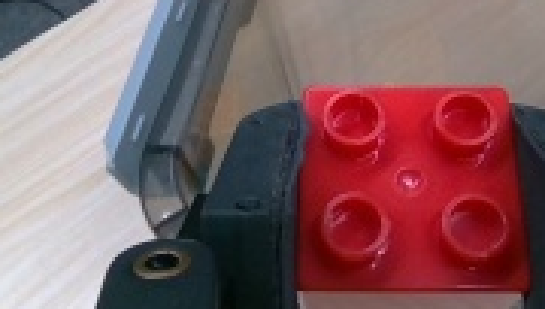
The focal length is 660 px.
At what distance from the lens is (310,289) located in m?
0.090

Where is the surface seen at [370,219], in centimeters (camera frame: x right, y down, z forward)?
(1.4, 0.9, 9.1)

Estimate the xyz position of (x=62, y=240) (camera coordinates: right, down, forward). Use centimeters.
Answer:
(-9.9, 4.1, 32.8)

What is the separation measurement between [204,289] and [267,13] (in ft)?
0.667

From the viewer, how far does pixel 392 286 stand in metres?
0.089

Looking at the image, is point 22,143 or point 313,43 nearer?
point 313,43

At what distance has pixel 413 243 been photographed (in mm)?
91

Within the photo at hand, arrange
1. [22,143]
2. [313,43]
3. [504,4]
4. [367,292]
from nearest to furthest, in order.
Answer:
[367,292] → [504,4] → [313,43] → [22,143]

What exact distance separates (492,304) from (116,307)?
52mm

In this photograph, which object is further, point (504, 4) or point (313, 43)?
point (313, 43)

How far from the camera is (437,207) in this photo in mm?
93

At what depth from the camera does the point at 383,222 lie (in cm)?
8.8

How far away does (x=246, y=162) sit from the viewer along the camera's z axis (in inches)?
3.53

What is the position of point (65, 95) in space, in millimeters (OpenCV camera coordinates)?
(-114, -33, 381)

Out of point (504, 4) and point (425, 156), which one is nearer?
point (425, 156)

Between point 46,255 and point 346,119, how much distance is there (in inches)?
10.04

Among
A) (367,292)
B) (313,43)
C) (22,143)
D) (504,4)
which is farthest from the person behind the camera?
(22,143)

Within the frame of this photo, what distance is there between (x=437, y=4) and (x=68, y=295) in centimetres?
20.9

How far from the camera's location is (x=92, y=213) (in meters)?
0.334

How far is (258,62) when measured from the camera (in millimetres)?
255

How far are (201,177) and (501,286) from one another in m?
0.121

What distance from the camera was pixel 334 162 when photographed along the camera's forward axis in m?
0.099
